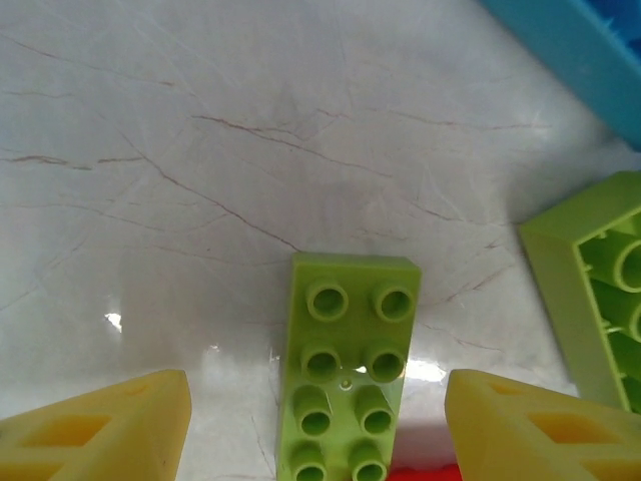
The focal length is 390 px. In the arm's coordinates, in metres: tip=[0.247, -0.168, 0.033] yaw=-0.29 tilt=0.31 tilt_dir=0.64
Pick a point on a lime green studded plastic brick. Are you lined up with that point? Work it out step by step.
Lime green studded plastic brick: at (351, 381)
Spot straight below the gripper: (315, 383)
Offset right in the image ≈ 0.009 m
Offset up in the image ≈ -0.002 m
Image right, in the arm's axes = (cos(yaw), sin(yaw)) = (cos(-0.29), sin(-0.29)) = (0.958, -0.286)
Image up, in the arm's axes = (-sin(yaw), cos(yaw)) = (0.286, 0.958)
Move = offset right × image right + offset up × image up = 0.009 × (0.958, -0.286) + (-0.002) × (0.286, 0.958) = (0.008, -0.004) m
New position = tip + move = (0.247, -0.168) + (0.008, -0.004) = (0.255, -0.172) m
Distance to move = √(0.008² + (-0.004)²) = 0.009 m
Lined up (within 0.02 m)? 0.009 < 0.02, so yes
